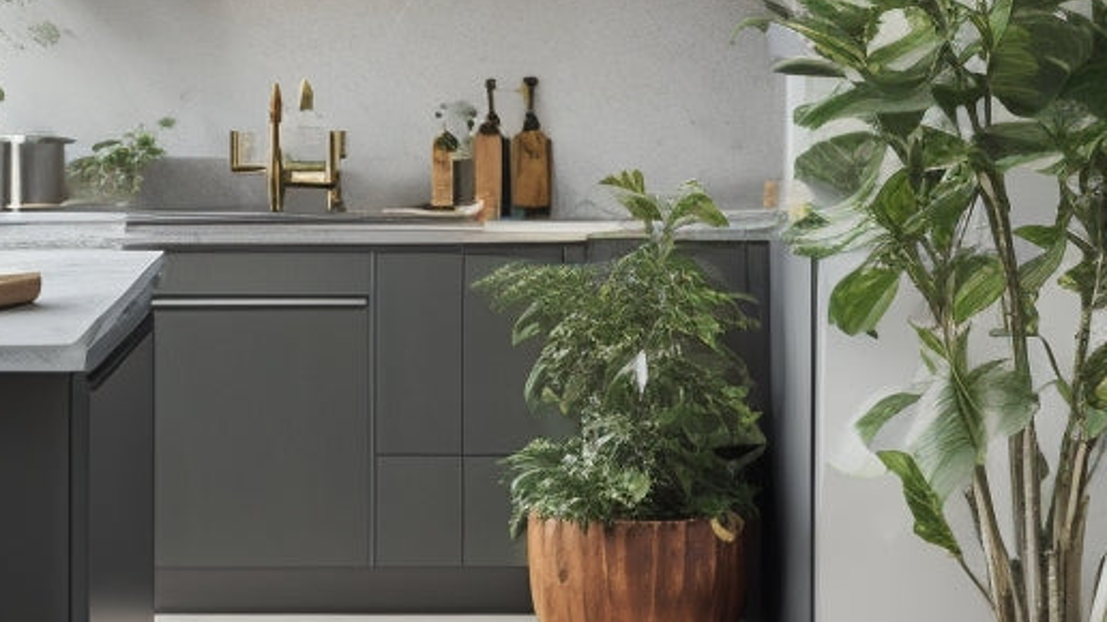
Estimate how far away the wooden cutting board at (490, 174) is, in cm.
535.5
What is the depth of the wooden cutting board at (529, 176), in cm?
535.2
